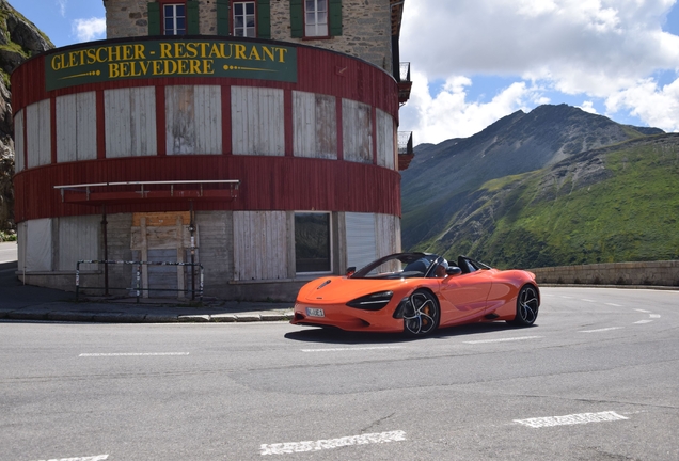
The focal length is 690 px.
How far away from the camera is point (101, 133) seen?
1806cm

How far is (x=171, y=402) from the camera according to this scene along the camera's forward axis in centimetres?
543

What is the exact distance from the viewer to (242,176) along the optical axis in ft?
59.0

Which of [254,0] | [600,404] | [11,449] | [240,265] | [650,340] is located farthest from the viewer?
[254,0]

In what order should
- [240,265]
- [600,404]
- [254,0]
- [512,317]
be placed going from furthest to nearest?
1. [254,0]
2. [240,265]
3. [512,317]
4. [600,404]

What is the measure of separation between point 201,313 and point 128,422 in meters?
9.04

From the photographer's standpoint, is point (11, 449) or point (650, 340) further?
point (650, 340)

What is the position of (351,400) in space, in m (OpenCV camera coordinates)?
(0.10, 1.38, 5.61)

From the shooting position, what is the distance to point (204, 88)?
17953mm

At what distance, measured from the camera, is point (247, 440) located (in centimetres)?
441

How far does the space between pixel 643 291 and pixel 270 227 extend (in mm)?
16357

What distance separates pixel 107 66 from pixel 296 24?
10219 mm

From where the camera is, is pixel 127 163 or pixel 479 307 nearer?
pixel 479 307

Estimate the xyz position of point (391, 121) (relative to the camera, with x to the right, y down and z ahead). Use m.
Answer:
(1.66, -3.51, 22.22)

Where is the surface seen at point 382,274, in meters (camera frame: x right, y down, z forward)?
(0.66, 0.68, 10.63)

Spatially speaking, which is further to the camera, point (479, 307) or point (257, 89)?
point (257, 89)

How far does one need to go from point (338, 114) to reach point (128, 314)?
902cm

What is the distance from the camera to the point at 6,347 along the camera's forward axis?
8.45 m

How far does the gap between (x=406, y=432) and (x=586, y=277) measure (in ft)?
109

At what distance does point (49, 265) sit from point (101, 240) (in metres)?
1.91

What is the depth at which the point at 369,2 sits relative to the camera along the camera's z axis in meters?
27.3

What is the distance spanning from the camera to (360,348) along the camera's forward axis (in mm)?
8656

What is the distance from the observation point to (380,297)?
953 cm
